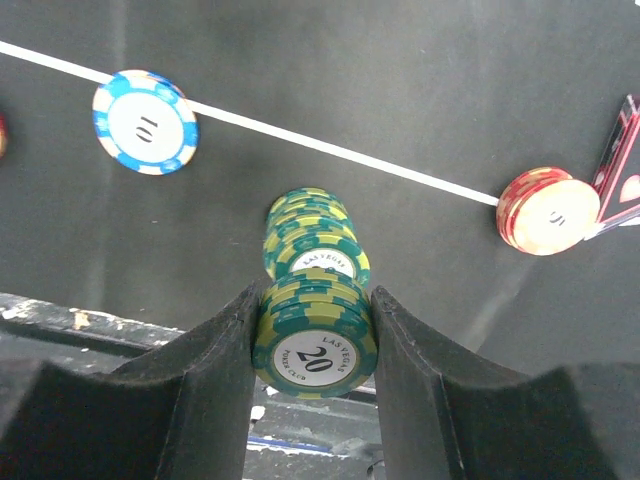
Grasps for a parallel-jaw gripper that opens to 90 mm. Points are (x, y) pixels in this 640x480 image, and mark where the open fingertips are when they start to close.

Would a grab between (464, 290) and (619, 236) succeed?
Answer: No

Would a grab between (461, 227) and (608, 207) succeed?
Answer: Yes

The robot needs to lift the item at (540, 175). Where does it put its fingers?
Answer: [[487, 250], [591, 155]]

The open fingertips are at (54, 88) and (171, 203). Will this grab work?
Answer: No

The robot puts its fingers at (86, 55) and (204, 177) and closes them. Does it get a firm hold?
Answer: Yes

